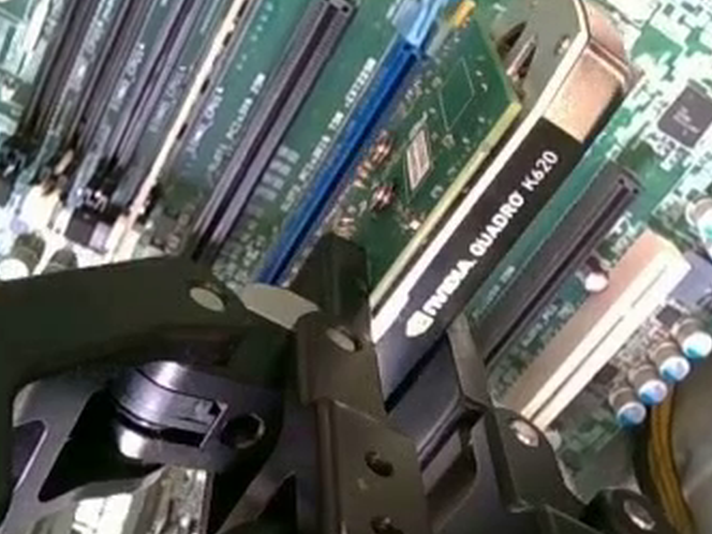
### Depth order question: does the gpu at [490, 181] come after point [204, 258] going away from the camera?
no

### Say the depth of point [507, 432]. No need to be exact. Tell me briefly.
Around 12 centimeters.

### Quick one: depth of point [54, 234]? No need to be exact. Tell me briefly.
The depth is 22 centimeters.

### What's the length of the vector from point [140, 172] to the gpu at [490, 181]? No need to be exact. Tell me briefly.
Roughly 11 centimeters in a straight line.

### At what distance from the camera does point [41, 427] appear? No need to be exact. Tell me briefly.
The depth is 9 centimeters.

